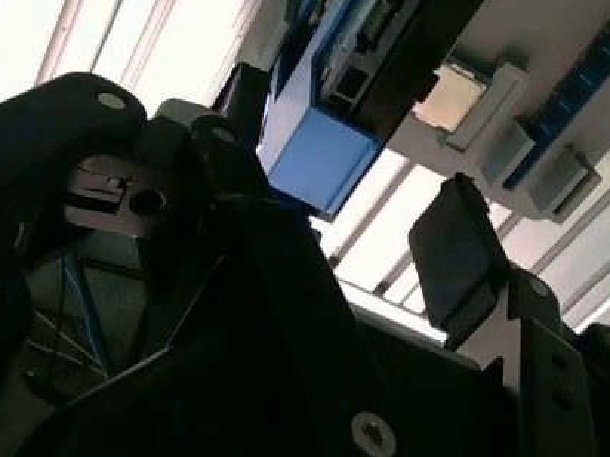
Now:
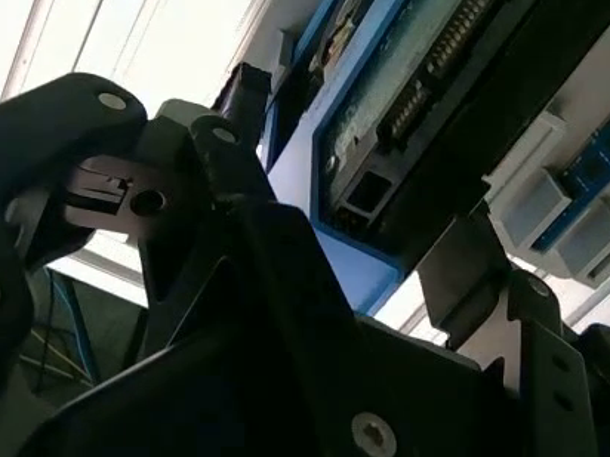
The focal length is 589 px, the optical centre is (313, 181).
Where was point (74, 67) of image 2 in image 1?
[107, 34]
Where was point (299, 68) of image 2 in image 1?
[301, 24]
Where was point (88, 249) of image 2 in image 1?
hidden
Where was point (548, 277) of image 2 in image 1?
[521, 222]
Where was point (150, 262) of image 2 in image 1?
on the gripper
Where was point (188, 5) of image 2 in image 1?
out of view
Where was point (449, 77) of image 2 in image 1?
out of view
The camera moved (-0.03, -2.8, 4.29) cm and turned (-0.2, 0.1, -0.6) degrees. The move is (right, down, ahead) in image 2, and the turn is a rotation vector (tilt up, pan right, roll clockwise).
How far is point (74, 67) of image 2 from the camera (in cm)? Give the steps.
Same point in image 1: (107, 34)
Lens distortion: small
Corrected for the turn = (107, 34) rotated by (0.2, -0.1, 0.6) degrees = (107, 30)
Disparity in y = 30 - 67 = -37 px
Pixels from centre = 30 - 181 = -151 px
Depth = (focal length * move down - pixels from centre * move ahead) / disparity = (589 * (-2.8) - (-151) * 4.29) / (-37) = (-1649.2 - (-647.79)) / (-37) = -1001.41 / (-37) = 27.1 cm
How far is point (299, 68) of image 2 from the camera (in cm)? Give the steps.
Same point in image 1: (301, 24)
Lens distortion: small
Corrected for the turn = (301, 24) rotated by (0.2, -0.1, 0.6) degrees = (302, 22)
Disparity in y = 22 - 68 = -46 px
Pixels from centre = 22 - 181 = -159 px
Depth = (focal length * move down - pixels from centre * move ahead) / disparity = (589 * (-2.8) - (-159) * 4.29) / (-46) = (-1649.2 - (-682.11)) / (-46) = -967.09 / (-46) = 21.0 cm
